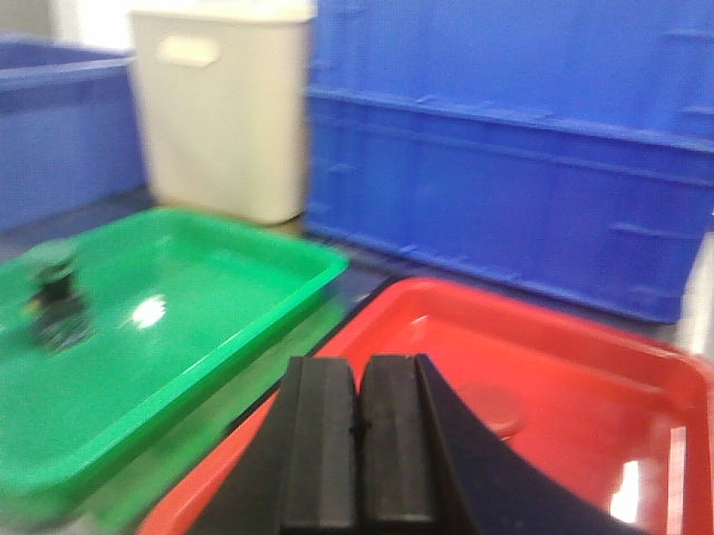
Pick the farther one: the spot at (16, 346) or the spot at (394, 90). Answer: The spot at (394, 90)
For the spot at (440, 476) and the spot at (595, 463), whose distance to the camera is larger? Answer: The spot at (595, 463)
Tell me how far it is between the spot at (271, 463) and the spot at (437, 437). Measure in inches. Answer: About 1.0 in
Quick one: depth of the spot at (553, 151)? Measure in inches. Answer: About 19.3 in
